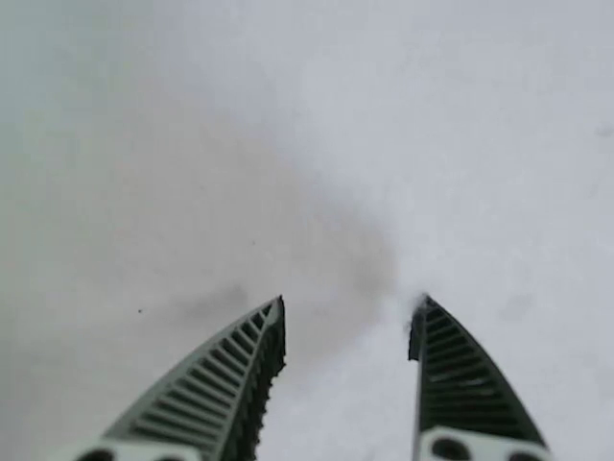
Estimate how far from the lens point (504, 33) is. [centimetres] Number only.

14.2

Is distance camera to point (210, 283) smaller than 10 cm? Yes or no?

No.

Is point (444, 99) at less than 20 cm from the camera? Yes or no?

Yes.

